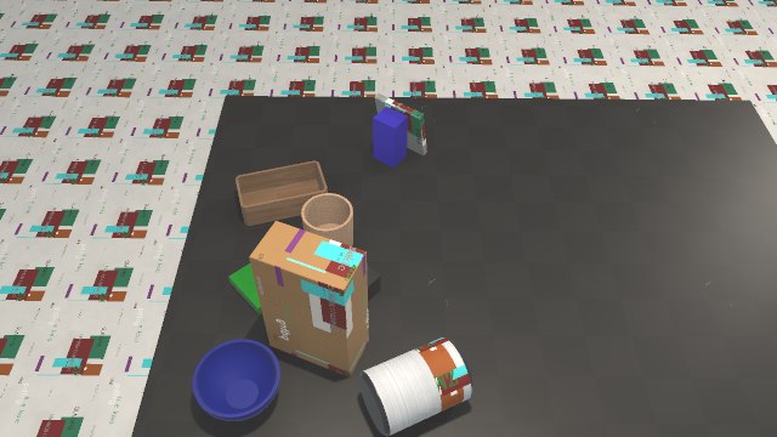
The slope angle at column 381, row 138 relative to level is 90°.
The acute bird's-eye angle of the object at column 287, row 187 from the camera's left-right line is 17°.
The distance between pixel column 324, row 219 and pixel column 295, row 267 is 10 in.
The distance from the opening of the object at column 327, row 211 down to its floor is 2 in.
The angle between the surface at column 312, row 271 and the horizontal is 1°.
